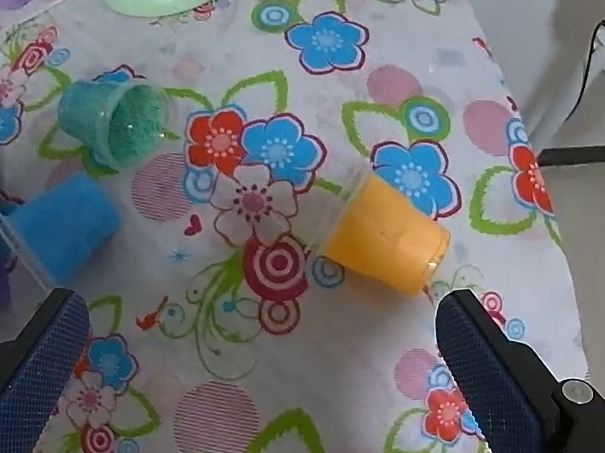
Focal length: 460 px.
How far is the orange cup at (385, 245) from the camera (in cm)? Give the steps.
Real size ~ 5.6 cm
Opposite edges: (367, 276), (411, 204)
Size in pixels = sqrt((411 - 367)**2 + (276 - 204)**2) = 84 px
Distance from the camera = focal length * real size / size in pixels = 460 * 5.6 / 84 = 30.7 cm
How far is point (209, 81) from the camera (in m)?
0.436
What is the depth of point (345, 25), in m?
0.467
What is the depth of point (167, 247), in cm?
34.7
